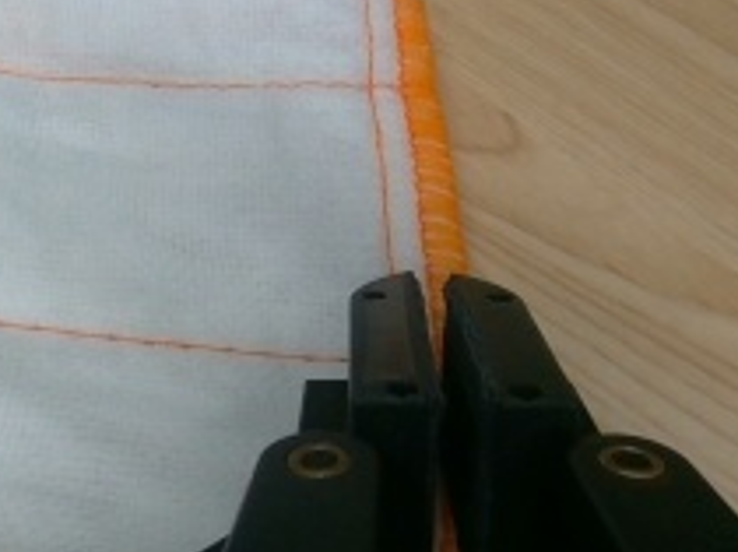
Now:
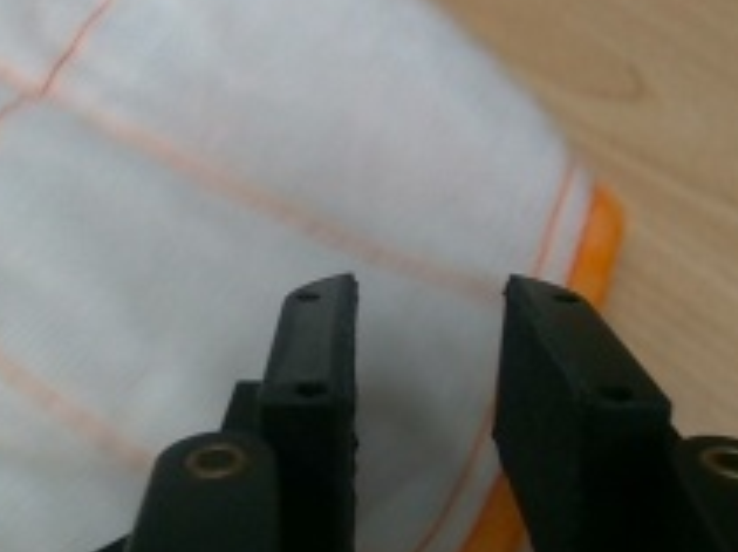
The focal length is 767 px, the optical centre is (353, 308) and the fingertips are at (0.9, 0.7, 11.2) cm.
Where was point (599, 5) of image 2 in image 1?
[476, 44]
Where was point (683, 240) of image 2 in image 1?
[557, 315]
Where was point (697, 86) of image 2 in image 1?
[580, 135]
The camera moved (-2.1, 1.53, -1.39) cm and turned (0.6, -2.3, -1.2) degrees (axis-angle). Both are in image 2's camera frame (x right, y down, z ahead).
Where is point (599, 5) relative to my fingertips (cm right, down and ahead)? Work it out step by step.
Match in image 1: (476, 44)
Lens distortion: small
Corrected for the turn = (476, 44) rotated by (-0.6, 2.3, 1.2) degrees = (513, 54)
Shift in x = 513 - 599 = -86 px
Pixels from centre = 513 - 353 = 160 px
Depth = (focal length × move right - pixels from centre × move ahead) / shift = (767 × (-2.1) - 160 × (-1.39)) / (-86) = (-1610.7 - (-222.4)) / (-86) = -1388.3 / (-86) = 16.1 cm
Right of the camera = (x - centre x) × depth / focal length = (599 - 353) × 16.1 / 767 = 5.2 cm
Down from the camera = (y - centre y) × depth / focal length = (5 - 308) × 16.1 / 767 = -6.4 cm
Offset = (right, down, depth) - fingertips = (5.2, -6.4, 16.1) - (0.9, 0.7, 11.2) = (4.3, -7.1, 4.9) cm
Would closing now pinch that exact spot? no
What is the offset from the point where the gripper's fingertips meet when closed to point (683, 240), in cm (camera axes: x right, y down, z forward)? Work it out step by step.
Match in image 1: (557, 315)
Lens distortion: small
Corrected for the turn = (557, 315) rotated by (-0.6, 2.3, 1.2) degrees = (590, 328)
Shift in x = 590 - 683 = -93 px
Pixels from centre = 590 - 353 = 237 px
Depth = (focal length × move right - pixels from centre × move ahead) / shift = (767 × (-2.1) - 237 × (-1.39)) / (-93) = (-1610.7 - (-329.43)) / (-93) = -1281.27 / (-93) = 13.8 cm
Right of the camera = (x - centre x) × depth / focal length = (683 - 353) × 13.8 / 767 = 5.9 cm
Down from the camera = (y - centre y) × depth / focal length = (240 - 308) × 13.8 / 767 = -1.2 cm
Offset = (right, down, depth) - fingertips = (5.9, -1.2, 13.8) - (0.9, 0.7, 11.2) = (5.0, -1.9, 2.6) cm
Would closing now pinch that exact spot? no
